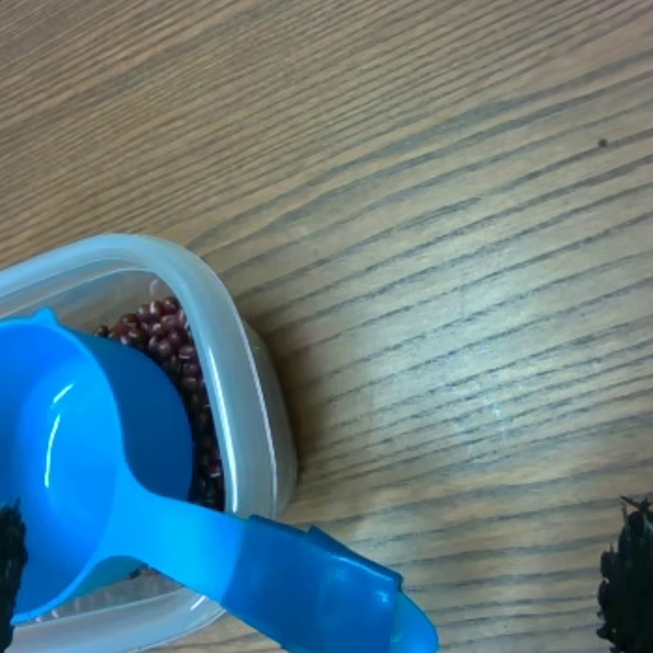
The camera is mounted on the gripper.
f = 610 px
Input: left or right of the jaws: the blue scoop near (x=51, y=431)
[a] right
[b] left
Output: [b] left
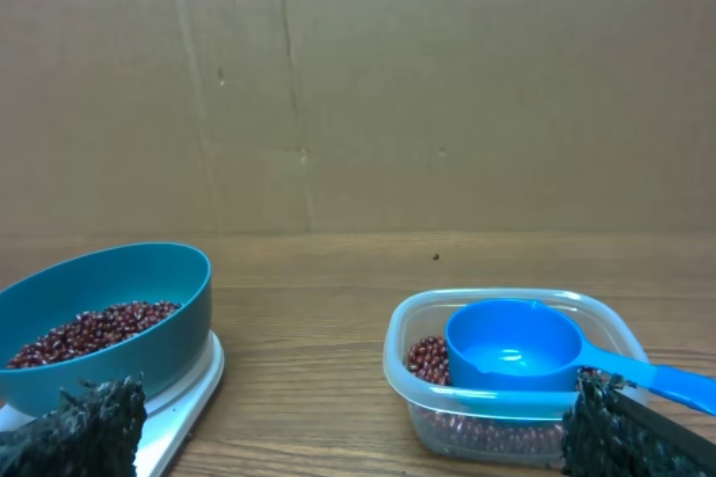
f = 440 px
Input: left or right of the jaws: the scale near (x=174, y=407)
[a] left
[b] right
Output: [a] left
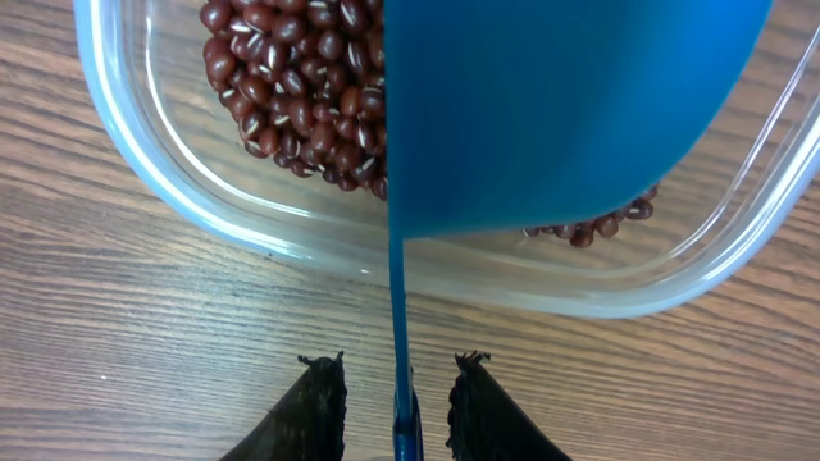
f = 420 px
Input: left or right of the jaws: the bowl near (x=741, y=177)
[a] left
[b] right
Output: [b] right
